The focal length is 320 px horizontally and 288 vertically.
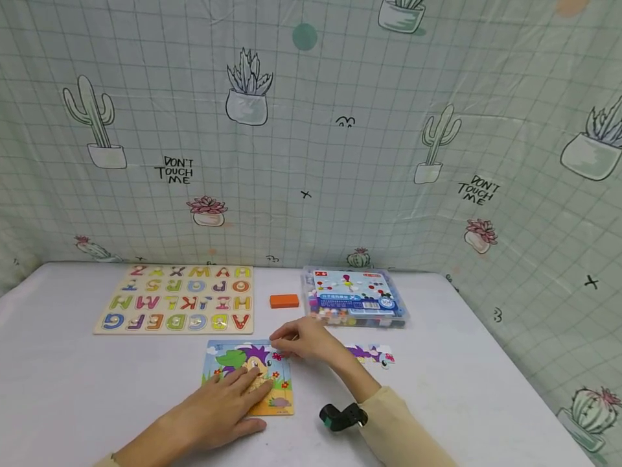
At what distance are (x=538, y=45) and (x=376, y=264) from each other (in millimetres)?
530

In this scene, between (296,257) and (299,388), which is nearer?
(299,388)

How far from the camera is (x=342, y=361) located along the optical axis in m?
0.467

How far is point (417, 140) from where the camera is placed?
61.5 centimetres

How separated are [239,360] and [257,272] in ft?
0.863

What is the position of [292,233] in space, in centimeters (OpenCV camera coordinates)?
(-4.3, 0.1, 71.0)

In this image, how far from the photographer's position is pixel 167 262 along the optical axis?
727 mm

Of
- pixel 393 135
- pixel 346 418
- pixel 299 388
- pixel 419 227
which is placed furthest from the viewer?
pixel 419 227

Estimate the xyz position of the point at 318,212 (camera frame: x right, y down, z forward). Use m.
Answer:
(0.016, -0.050, 0.680)

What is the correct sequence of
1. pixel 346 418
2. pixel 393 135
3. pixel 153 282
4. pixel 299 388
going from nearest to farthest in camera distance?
pixel 346 418
pixel 299 388
pixel 393 135
pixel 153 282

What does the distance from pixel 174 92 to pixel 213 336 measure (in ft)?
1.568

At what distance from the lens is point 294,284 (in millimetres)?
745

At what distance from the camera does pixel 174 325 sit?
1.916 ft

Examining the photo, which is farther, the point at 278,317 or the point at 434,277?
the point at 434,277

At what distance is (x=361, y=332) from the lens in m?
0.653

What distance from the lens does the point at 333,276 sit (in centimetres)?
74.2

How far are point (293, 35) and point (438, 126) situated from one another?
0.317m

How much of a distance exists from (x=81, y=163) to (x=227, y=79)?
30.3 centimetres

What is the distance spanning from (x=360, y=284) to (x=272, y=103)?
1.491 ft

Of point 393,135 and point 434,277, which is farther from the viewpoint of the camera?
point 434,277

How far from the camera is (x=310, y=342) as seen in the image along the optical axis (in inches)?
19.53

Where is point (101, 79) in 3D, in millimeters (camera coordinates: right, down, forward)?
(-321, -263, 455)

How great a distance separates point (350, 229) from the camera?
2.363 ft
